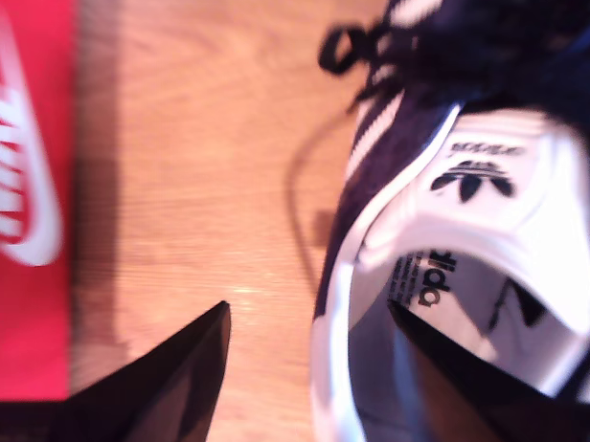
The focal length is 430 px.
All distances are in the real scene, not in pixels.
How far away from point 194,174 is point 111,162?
4.8cm

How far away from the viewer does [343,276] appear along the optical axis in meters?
0.135

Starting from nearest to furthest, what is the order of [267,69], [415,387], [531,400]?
1. [531,400]
2. [415,387]
3. [267,69]

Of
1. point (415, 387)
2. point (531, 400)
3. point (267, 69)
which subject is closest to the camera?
point (531, 400)

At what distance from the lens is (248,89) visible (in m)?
0.221

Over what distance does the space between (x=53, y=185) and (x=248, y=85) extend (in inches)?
4.38

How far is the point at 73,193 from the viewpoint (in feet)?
0.791

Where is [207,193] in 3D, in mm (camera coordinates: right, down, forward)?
(-46, -14, 227)

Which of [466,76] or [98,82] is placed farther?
[98,82]

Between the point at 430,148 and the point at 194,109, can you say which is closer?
the point at 430,148

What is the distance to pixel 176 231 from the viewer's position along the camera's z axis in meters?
0.231

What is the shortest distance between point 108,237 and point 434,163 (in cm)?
18.4

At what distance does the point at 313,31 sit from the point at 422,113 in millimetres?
107

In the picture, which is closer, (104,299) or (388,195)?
(388,195)

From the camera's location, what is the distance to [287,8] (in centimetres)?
21.7

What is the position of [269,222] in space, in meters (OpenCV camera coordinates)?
(-0.013, 0.001, 0.221)

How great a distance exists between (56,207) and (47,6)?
0.324ft

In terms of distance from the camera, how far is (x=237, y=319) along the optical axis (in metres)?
0.226

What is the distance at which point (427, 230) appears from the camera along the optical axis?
4.66 inches

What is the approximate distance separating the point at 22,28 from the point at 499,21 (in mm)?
199

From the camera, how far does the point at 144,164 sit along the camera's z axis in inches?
9.18

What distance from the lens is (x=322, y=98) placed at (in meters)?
0.214

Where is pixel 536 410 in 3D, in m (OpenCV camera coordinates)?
(0.036, 0.028, 0.064)
